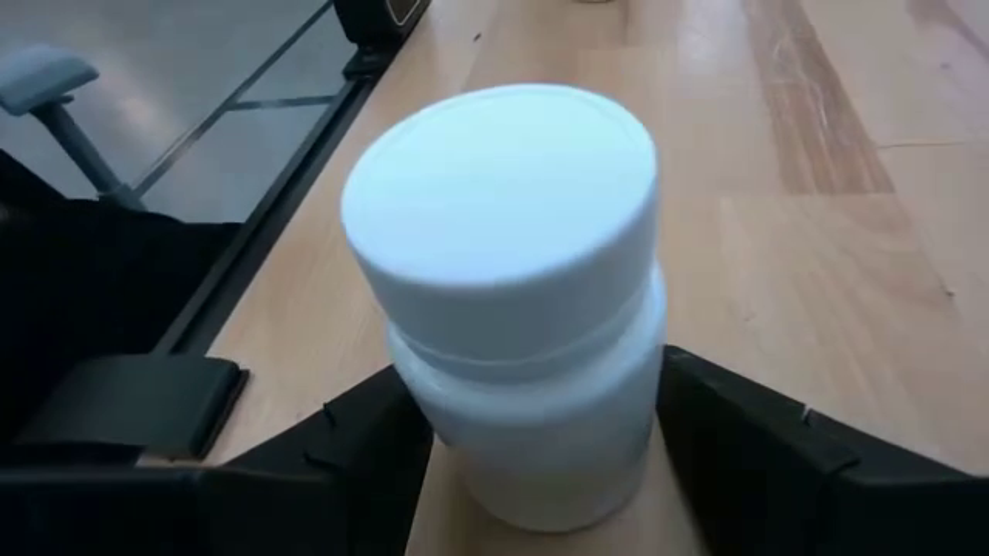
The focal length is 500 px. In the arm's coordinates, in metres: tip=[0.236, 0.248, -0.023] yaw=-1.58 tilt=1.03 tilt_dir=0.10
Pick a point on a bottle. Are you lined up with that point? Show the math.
Bottle: pixel (518, 301)
Where the gripper would land, going straight down: (544, 365)
Gap right in the picture ≈ 0.002 m
Gap up in the picture ≈ -0.026 m (measured in the arm's xy plane; from this camera angle, the point appears above the landing spot)
Picture right, in the arm's axes = (cos(yaw), sin(yaw)) = (cos(-1.58), sin(-1.58)) = (-0.009, -1.000)
Picture up, in the arm's axes = (-sin(yaw), cos(yaw)) = (1.000, -0.009)
Move = gap right × picture right + gap up × picture up = 0.002 × (-0.009, -1.000) + (-0.026) × (1.000, -0.009) = (-0.026, -0.002) m
New position = tip + move = (0.236, 0.248) + (-0.026, -0.002) = (0.210, 0.246) m
Length of the move = √((-0.026)² + (-0.002)²) = 0.026 m
Lined up (within 0.02 m)? 0.026 ≥ 0.02, so no
